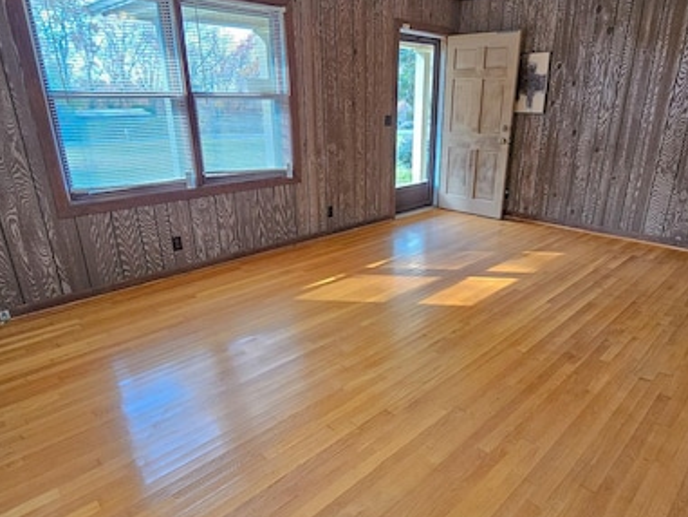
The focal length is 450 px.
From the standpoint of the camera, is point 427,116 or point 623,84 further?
point 427,116

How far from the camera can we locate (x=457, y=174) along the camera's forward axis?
19.1 ft

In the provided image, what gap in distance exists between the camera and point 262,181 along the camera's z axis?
13.8ft

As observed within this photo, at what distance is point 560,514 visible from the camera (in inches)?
62.1

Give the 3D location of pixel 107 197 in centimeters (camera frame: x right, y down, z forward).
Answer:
(-171, -42, 342)

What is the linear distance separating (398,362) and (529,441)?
83 centimetres

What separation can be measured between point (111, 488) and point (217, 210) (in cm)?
261

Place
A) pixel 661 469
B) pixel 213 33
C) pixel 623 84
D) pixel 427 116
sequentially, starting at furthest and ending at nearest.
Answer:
1. pixel 427 116
2. pixel 623 84
3. pixel 213 33
4. pixel 661 469

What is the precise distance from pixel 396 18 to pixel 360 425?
438 cm

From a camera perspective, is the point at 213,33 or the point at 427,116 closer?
the point at 213,33

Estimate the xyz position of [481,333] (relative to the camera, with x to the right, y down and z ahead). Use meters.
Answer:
(0.88, 0.49, 2.85)

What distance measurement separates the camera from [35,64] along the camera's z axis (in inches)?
118

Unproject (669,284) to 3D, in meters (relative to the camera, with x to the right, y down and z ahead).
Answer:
(2.63, 0.22, 3.57)

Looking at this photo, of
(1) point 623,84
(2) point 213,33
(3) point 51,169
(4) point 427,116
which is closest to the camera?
(3) point 51,169

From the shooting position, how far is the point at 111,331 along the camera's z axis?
2.95 m

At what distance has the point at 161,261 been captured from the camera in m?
3.76

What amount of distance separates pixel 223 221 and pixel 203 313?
3.68ft

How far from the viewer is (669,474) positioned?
174 cm

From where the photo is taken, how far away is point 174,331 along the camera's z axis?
2940 millimetres

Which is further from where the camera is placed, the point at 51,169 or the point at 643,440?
the point at 51,169

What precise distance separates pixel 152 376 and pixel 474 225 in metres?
3.97

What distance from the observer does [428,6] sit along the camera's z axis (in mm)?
5256

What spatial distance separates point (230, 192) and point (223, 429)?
2.44 m
